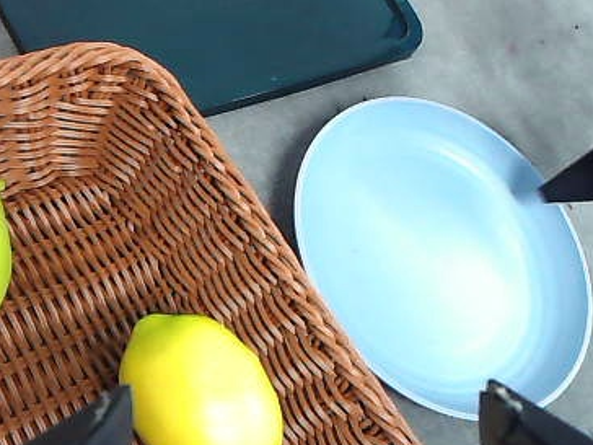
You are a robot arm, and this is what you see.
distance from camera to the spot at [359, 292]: 0.410 metres
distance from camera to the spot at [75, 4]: 0.415 metres
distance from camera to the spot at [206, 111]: 0.416 metres
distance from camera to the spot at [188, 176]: 0.339 metres
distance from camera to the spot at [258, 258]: 0.326 metres
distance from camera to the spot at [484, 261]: 0.461 metres
